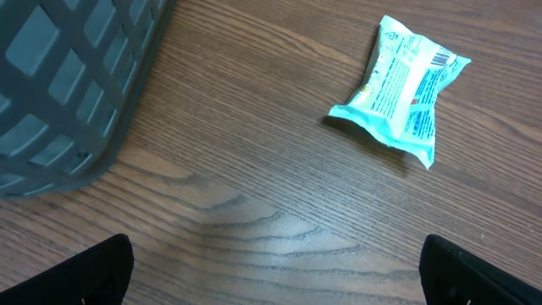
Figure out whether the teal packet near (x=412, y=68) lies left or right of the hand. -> Confirmed: right.
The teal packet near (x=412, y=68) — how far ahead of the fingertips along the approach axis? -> 16.6cm along the approach axis.
